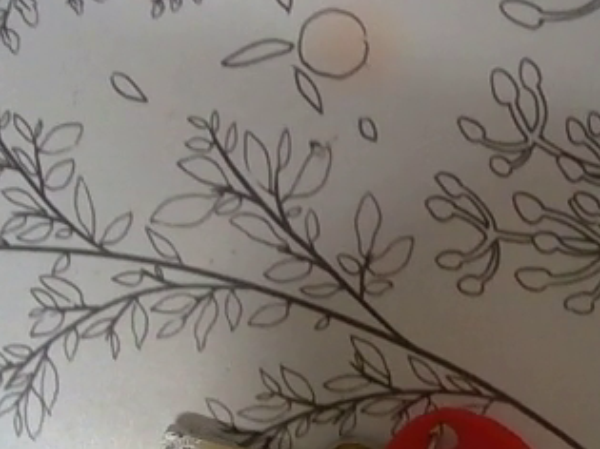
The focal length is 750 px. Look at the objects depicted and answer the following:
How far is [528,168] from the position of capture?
93 mm

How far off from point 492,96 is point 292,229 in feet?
0.101

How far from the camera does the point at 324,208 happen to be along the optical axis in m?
0.097

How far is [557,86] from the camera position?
91 mm

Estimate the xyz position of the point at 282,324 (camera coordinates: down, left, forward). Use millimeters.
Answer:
(13, 2, 99)

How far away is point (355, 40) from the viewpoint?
0.095 m

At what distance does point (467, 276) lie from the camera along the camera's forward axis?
0.095m

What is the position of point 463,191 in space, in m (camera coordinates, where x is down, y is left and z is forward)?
(-0.004, -0.021, 0.094)

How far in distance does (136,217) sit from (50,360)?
0.024m

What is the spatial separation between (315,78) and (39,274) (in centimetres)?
4.6

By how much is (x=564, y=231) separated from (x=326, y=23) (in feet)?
0.132

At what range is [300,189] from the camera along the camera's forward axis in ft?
0.320

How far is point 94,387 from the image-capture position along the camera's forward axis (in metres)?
0.104

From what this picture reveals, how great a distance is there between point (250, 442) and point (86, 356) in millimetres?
25

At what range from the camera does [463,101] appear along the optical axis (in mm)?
93

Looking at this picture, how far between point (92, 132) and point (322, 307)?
39 mm

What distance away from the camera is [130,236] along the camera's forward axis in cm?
10.2

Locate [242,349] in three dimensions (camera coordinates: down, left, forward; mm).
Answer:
(17, 8, 101)
